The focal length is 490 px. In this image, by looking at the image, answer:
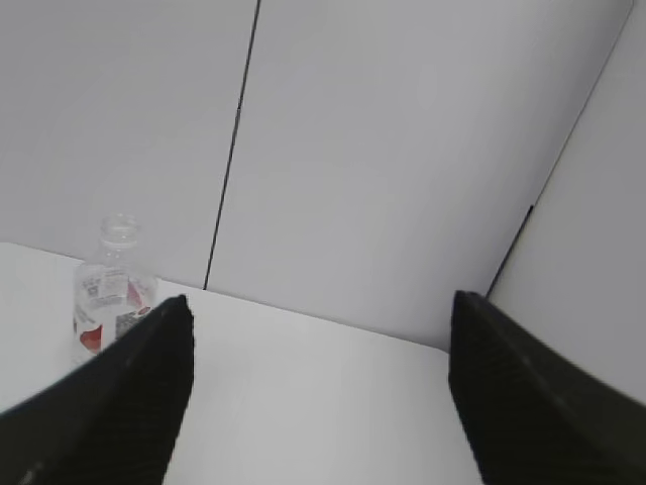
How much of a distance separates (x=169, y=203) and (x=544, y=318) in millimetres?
467

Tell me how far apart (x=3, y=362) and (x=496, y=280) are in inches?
22.93

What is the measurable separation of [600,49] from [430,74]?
6.97 inches

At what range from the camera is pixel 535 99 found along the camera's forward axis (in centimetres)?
55.5

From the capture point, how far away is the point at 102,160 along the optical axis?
606 millimetres

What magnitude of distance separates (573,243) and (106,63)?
0.539m

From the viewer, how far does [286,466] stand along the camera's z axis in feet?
1.601

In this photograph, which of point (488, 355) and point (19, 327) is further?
point (19, 327)

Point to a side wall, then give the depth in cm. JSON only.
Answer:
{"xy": [596, 263], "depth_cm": 48.5}

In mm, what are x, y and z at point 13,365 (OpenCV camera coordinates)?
(-316, 143, 506)

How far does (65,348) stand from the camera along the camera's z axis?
1.779ft

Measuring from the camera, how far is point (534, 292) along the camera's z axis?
1.887ft

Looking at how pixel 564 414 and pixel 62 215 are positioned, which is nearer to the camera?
pixel 564 414

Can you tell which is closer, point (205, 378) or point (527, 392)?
point (527, 392)

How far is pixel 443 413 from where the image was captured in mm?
606

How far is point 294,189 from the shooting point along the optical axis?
61.8 centimetres

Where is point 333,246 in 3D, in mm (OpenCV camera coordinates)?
(11, 29, 656)

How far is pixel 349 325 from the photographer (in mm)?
713
